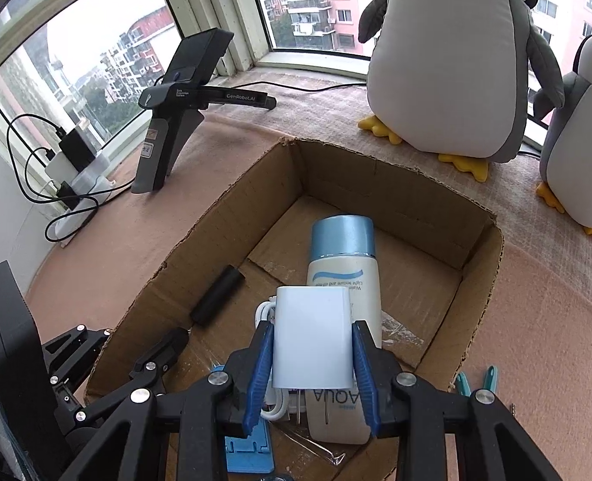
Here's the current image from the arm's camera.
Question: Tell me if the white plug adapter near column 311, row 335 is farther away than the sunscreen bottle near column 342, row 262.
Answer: no

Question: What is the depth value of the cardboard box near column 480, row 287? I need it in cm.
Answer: 12 cm

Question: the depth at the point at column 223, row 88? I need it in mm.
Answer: 261 mm

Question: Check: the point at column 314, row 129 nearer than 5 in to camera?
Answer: no

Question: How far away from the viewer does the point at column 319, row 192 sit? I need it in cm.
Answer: 23 cm

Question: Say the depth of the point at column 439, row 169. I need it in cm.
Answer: 23 cm

